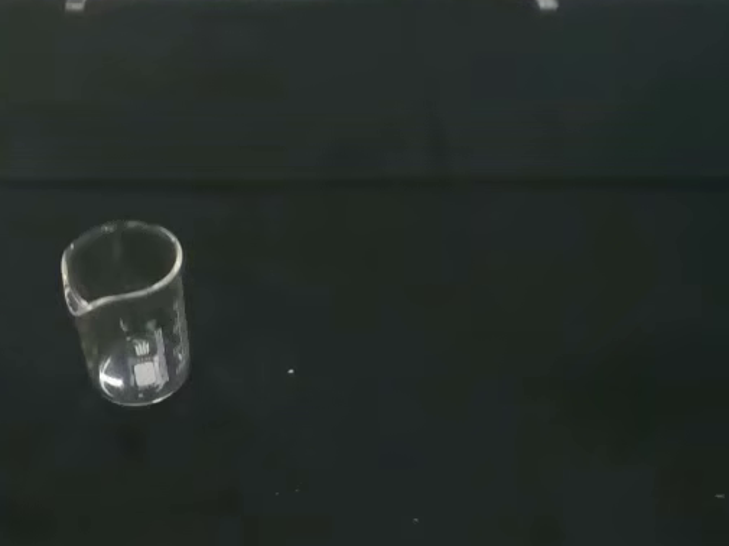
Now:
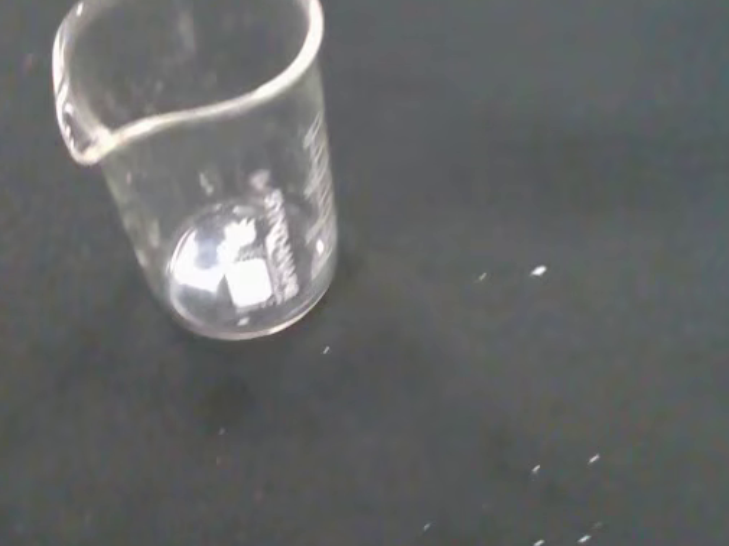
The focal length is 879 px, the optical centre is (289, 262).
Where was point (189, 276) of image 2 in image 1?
[112, 372]
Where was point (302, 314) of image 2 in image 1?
[171, 392]
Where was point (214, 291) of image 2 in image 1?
[125, 379]
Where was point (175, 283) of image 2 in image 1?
[104, 376]
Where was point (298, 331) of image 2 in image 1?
[168, 401]
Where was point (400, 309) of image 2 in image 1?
[221, 390]
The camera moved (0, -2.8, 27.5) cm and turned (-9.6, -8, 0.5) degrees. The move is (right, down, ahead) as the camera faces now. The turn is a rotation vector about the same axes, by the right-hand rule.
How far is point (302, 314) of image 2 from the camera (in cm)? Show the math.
Same point in image 1: (171, 392)
Lens distortion: small
Without the rotation = (171, 392) rotated by (9.6, 8, -0.5) degrees = (296, 244)
Shift in y = 244 - 314 = -70 px
Pixels from centre = 244 - 262 = -18 px
Depth = (focal length · move down - pixels from centre · move ahead) / shift = (879 · (-2.8) - (-18) · 27.5) / (-70) = (-2461.2 - (-495)) / (-70) = -1966.2 / (-70) = 28.1 cm
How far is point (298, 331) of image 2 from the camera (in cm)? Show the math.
Same point in image 1: (168, 401)
Lens distortion: small
Without the rotation = (168, 401) rotated by (9.6, 8, -0.5) degrees = (293, 252)
Shift in y = 252 - 331 = -79 px
Pixels from centre = 252 - 262 = -10 px
Depth = (focal length · move down - pixels from centre · move ahead) / shift = (879 · (-2.8) - (-10) · 27.5) / (-79) = (-2461.2 - (-275)) / (-79) = -2186.2 / (-79) = 27.7 cm
